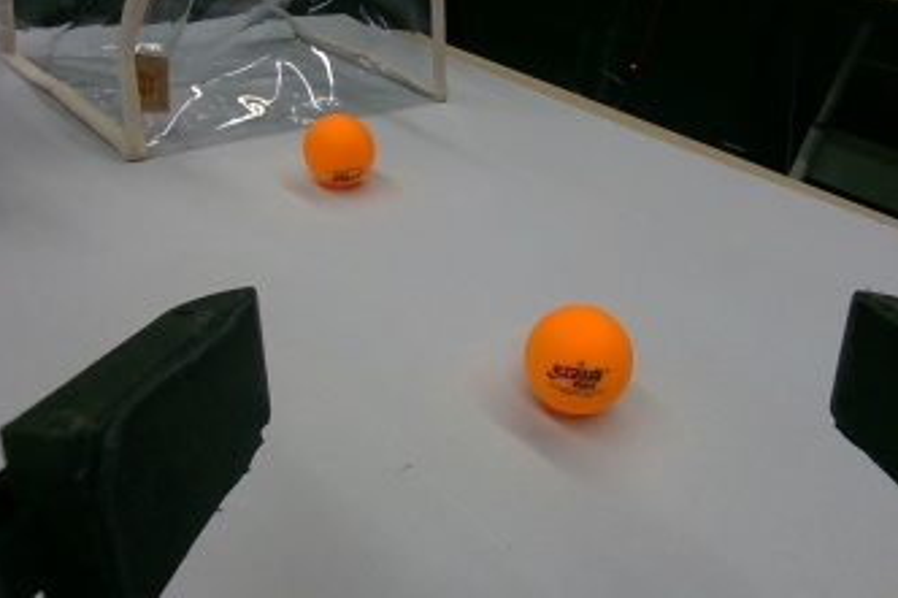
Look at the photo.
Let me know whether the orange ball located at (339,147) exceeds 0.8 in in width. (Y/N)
Y
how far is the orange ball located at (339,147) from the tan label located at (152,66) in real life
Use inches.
about 4.8 in
